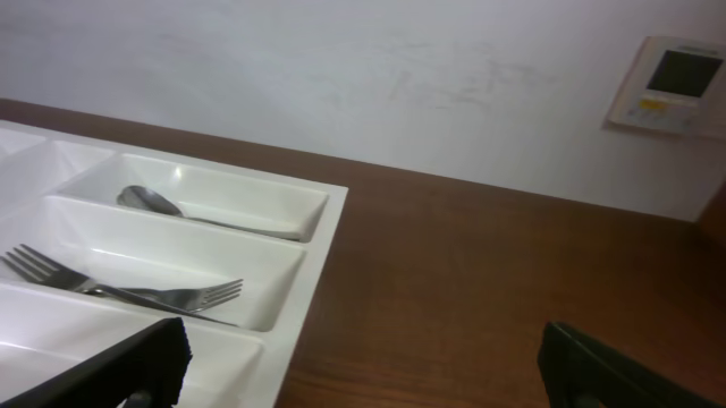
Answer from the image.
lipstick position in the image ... lipstick not visible
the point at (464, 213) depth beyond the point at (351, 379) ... 25.4 centimeters
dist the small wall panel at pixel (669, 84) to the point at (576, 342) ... 62.5 centimeters
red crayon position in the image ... can't see any red crayon
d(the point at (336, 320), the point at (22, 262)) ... 26.2 centimeters
